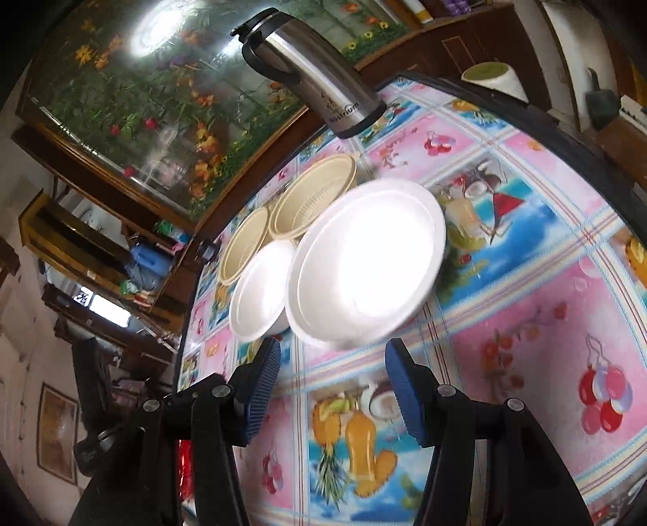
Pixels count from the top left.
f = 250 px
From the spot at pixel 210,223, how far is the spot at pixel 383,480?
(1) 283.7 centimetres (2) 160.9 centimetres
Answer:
(2) 160.9 centimetres
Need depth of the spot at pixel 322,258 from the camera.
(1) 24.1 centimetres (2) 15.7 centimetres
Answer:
(1) 24.1 centimetres
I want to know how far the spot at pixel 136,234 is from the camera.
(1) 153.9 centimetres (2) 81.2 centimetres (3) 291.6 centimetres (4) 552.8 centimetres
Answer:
(1) 153.9 centimetres
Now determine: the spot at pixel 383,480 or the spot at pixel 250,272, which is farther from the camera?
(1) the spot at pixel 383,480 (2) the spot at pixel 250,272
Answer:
(2) the spot at pixel 250,272
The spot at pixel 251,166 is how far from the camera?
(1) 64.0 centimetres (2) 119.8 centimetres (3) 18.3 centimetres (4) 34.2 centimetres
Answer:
(2) 119.8 centimetres
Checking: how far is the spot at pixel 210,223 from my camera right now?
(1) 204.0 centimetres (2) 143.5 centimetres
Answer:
(2) 143.5 centimetres
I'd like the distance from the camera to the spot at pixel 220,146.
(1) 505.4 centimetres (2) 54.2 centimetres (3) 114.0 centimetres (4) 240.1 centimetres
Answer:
(3) 114.0 centimetres
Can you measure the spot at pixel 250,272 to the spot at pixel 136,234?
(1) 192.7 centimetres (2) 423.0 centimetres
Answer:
(1) 192.7 centimetres
